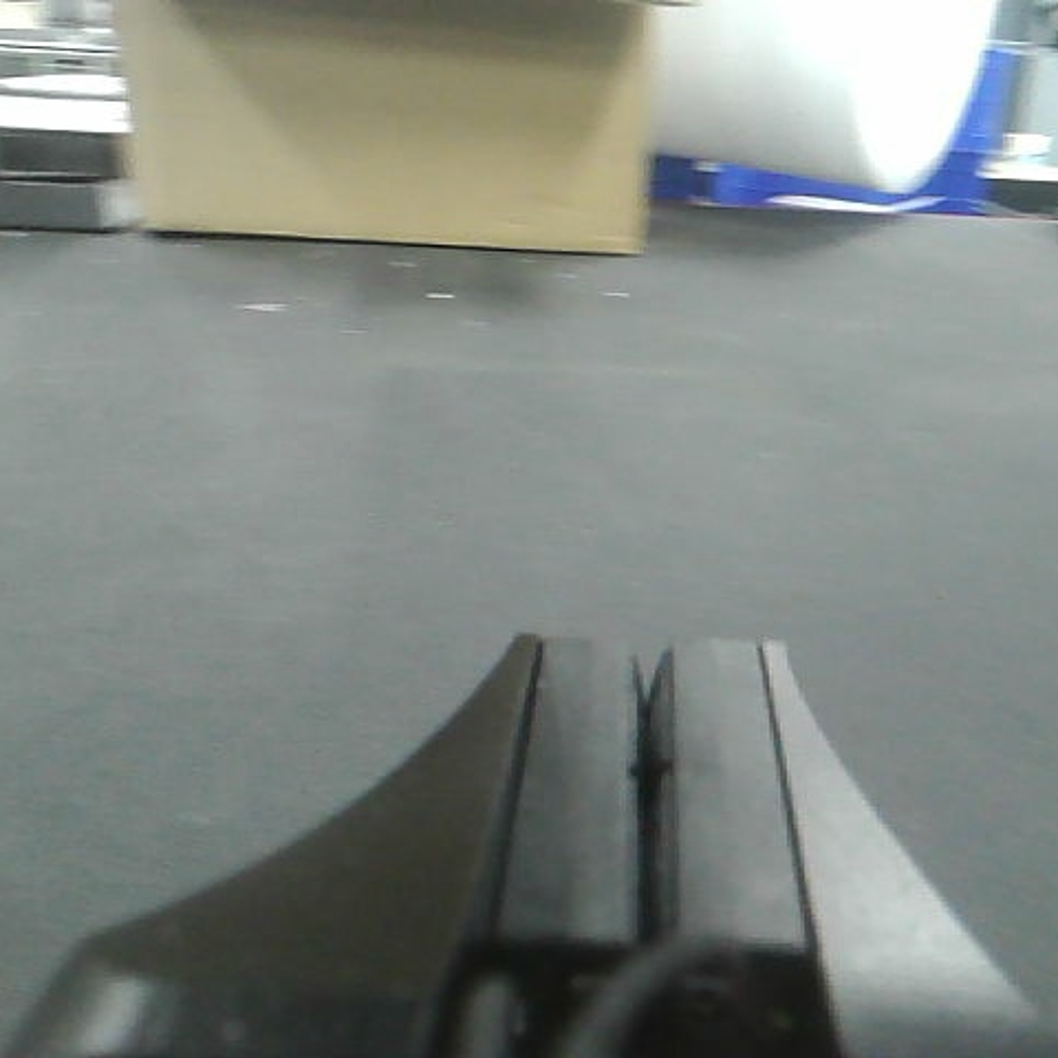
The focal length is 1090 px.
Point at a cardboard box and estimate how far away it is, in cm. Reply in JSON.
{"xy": [457, 122], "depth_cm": 96.2}
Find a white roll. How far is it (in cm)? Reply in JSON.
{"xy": [829, 89], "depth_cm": 112.0}
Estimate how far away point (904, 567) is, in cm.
46.7
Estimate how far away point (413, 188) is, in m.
0.972
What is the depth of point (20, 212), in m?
0.927
